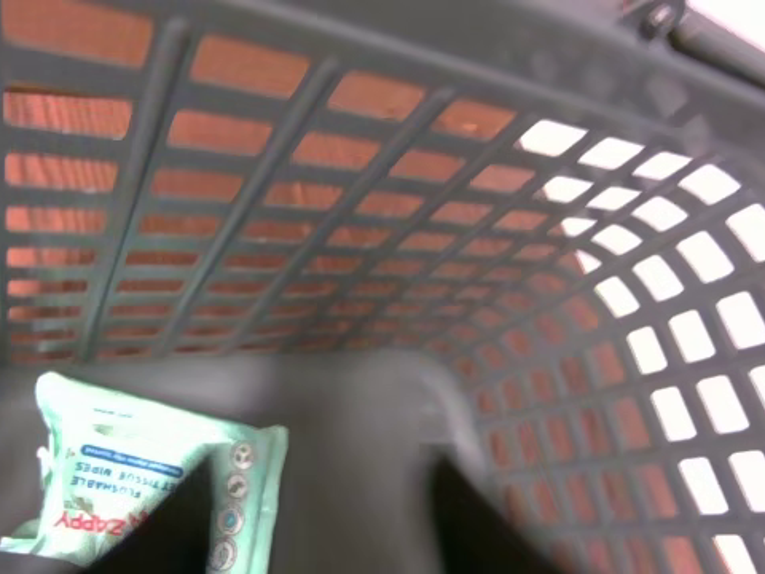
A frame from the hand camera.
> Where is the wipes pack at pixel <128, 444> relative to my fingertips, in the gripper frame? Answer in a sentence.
Measured from the fingertips in the tool frame, the wipes pack at pixel <128, 444> lies 89 millimeters to the left, 98 millimeters down and 112 millimeters forward.
